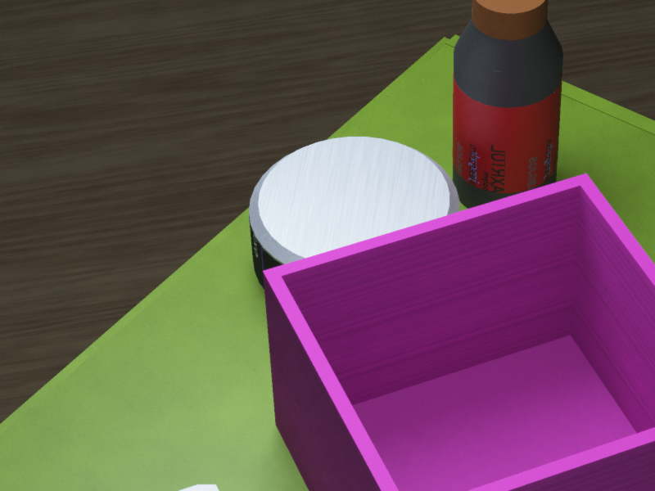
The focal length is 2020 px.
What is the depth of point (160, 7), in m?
2.803
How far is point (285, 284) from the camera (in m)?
0.708
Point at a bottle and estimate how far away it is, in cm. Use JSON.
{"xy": [505, 101], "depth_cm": 80.4}
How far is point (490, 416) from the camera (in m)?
0.766
